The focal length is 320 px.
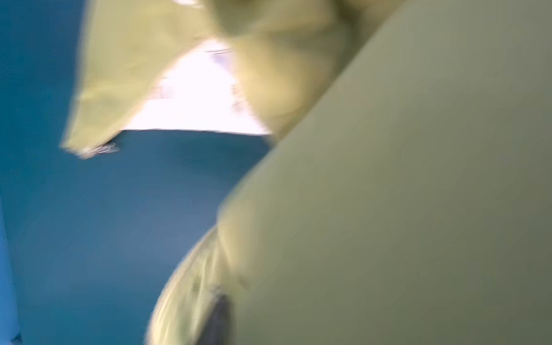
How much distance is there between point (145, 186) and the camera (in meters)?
0.32

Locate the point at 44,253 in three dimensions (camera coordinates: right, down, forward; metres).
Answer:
(-0.345, 0.110, 0.490)

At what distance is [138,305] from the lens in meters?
0.37

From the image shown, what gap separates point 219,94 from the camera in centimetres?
23.7

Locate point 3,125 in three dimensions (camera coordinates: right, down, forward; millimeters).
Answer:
(-426, -70, 488)

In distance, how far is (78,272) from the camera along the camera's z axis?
43.9 centimetres

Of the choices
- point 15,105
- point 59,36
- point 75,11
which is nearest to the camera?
point 75,11

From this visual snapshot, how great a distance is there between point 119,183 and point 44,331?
14.96 inches

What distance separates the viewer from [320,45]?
141 mm

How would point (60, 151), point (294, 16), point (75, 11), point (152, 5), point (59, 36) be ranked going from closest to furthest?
1. point (294, 16)
2. point (152, 5)
3. point (75, 11)
4. point (59, 36)
5. point (60, 151)

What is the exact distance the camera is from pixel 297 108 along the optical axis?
152mm

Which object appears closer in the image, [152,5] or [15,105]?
[152,5]

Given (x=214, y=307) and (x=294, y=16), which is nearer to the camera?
(x=214, y=307)

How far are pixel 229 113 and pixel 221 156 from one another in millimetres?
35

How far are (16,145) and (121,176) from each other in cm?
26.9

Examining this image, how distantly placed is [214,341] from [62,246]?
469mm

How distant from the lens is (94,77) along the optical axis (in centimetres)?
29.2

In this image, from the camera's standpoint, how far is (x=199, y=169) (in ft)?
0.89

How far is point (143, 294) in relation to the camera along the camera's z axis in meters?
0.36

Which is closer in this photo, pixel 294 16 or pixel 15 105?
pixel 294 16

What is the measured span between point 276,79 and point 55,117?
364 mm

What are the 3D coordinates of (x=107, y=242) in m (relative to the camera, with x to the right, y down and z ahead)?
(-0.195, 0.073, 0.381)

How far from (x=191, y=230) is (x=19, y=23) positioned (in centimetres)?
36.0
